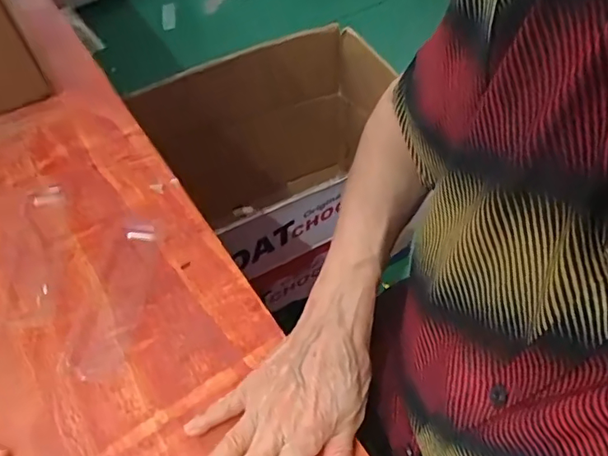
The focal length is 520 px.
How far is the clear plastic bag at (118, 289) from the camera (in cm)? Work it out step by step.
Endpoints: (137, 216), (90, 381)
Actual size ≈ 13.5 cm
Size in the image = √((137 - 90)² + (381 - 216)²) = 172 px
Distance from the camera = focal length × actual size / size in the image = 520 × 13.5 / 172 = 40.8 cm
